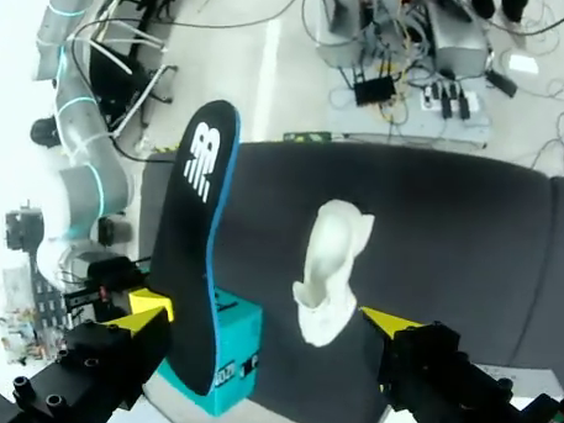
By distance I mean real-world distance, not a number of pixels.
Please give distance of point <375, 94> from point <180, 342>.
47.7 inches
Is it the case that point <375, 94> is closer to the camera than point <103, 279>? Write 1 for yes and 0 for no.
0
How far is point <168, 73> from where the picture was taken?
83.2 inches
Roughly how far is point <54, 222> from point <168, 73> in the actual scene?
94.7 inches
